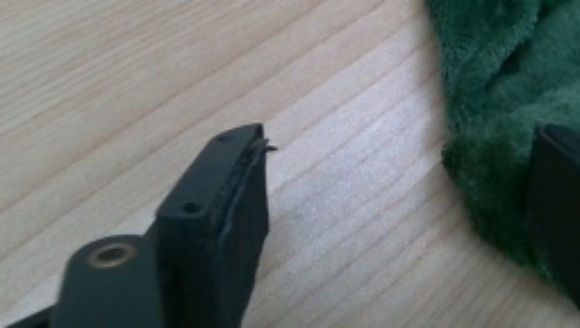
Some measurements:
### Which one is more distant from the lens: the spot at pixel <114, 60> or the spot at pixel <469, 156>?
1) the spot at pixel <469, 156>
2) the spot at pixel <114, 60>
2

### From this vantage point, how far off is the spot at pixel <349, 226>?
1) 368 mm
2) 128 mm
3) 217 mm
4) 623 mm
2

### Estimate how far from the lens the spot at pixel <490, 238> is.
1) 68 mm
2) 219 mm
3) 392 mm
4) 122 mm
4

### Estimate the camera's range to the spot at pixel <401, 137>.
1) 135 mm
2) 68 mm
3) 267 mm
4) 35 mm
1

### How far from the camera would you say the spot at pixel <394, 130> is?
1) 639 mm
2) 136 mm
3) 227 mm
4) 381 mm
2

### Camera distance of the spot at pixel <344, 128>?
1) 82 mm
2) 378 mm
3) 136 mm
4) 227 mm
3

### In three-dimensional space, how far apart are the spot at pixel <114, 60> and the spot at pixel <469, 156>?
1) 33 mm
2) 18 mm
3) 102 mm
4) 58 mm
3

